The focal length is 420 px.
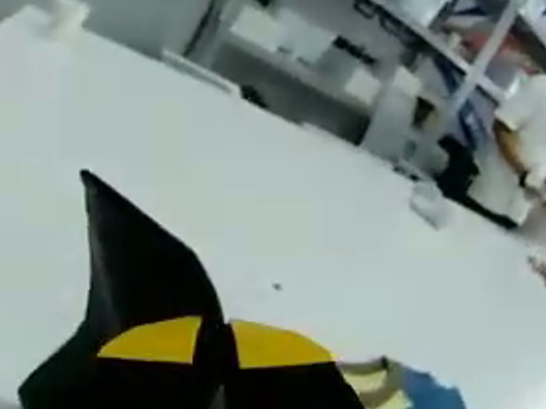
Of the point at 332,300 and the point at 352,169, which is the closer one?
the point at 332,300

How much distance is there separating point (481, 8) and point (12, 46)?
3136 mm

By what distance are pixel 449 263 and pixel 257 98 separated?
1948 mm

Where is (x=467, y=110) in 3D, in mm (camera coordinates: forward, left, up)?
(3334, -1712, 748)

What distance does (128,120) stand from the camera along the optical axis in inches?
23.15

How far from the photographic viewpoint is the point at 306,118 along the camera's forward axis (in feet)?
9.257

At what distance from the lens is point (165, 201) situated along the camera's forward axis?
491 mm

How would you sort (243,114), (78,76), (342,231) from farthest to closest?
(243,114), (342,231), (78,76)

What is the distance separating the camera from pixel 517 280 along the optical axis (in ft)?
3.515

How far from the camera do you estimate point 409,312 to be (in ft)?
1.991

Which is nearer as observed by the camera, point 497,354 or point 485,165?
point 497,354

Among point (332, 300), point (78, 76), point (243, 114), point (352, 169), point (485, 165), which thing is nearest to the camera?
point (332, 300)

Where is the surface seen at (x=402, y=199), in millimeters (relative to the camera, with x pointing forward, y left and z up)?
(1050, -331, 5)

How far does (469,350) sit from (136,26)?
1090 mm

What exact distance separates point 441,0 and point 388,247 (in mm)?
1883

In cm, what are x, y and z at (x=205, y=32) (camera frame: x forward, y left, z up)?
(226.1, 38.1, 98.4)

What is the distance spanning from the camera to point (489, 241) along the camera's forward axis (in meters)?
1.241

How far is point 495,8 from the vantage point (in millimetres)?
2445

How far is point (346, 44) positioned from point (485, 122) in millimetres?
1548

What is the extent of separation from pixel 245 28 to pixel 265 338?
2.026 meters

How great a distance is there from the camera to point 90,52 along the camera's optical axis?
0.705 m

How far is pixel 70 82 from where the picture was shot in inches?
22.54

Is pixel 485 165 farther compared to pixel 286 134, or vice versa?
pixel 485 165
